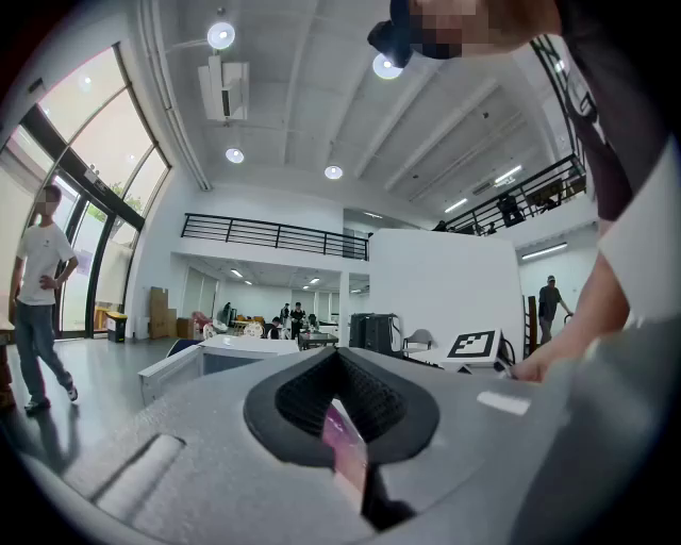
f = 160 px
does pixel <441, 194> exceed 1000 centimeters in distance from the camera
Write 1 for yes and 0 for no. 0
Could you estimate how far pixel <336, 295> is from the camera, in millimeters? 6777
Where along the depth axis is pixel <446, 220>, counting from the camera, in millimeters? 6730
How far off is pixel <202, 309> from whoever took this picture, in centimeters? 453.0
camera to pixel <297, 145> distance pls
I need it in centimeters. 409.4
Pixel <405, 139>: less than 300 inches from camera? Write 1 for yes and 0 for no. 1
